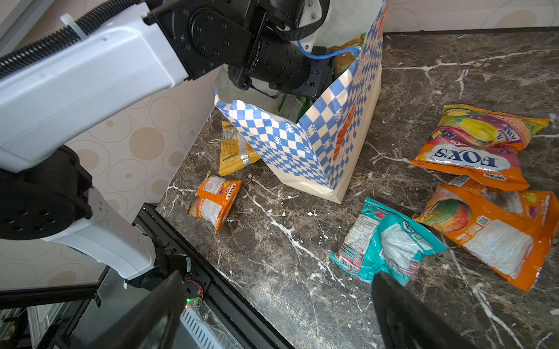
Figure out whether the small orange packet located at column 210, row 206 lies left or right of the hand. left
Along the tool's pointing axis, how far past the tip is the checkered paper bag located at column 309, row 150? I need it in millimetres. 169
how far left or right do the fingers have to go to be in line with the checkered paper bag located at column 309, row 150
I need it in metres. right 0.037
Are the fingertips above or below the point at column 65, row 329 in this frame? Above
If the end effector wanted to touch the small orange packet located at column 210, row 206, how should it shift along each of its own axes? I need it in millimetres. left 179 / down 212 / forward 354
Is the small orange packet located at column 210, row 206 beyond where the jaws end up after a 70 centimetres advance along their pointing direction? Nope
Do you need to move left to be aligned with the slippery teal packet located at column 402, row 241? Nope
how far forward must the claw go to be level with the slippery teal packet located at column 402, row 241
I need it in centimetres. 17.5
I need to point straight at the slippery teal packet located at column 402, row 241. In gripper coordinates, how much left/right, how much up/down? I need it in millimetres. right 198 / down 145
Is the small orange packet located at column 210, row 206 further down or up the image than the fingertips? Up
